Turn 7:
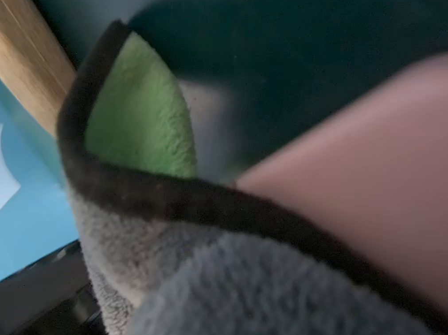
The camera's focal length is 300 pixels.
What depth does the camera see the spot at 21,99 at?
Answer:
About 7.6 inches.
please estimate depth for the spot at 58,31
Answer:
Somewhere near 6.8 inches.
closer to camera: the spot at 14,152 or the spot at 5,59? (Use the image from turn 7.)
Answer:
The spot at 5,59, I think.
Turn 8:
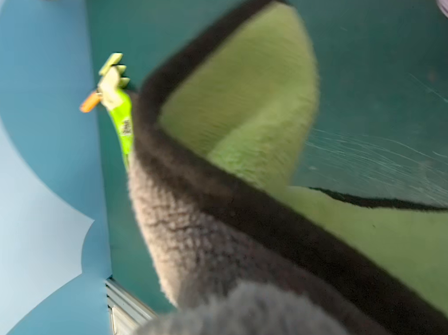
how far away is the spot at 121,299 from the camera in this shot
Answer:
I'd estimate 29.4 inches.
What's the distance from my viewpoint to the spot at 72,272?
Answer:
That's 29.3 inches.
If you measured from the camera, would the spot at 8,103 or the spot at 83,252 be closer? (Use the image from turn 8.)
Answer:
The spot at 8,103 is closest.
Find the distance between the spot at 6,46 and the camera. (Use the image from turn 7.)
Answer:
6.5 inches.
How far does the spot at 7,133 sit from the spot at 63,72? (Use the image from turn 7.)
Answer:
Around 19.6 inches.
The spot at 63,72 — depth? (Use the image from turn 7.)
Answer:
I'd say 7.1 inches.
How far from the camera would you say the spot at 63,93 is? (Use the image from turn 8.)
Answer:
27.2 inches from the camera.
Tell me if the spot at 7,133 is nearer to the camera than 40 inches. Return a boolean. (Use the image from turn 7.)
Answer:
True
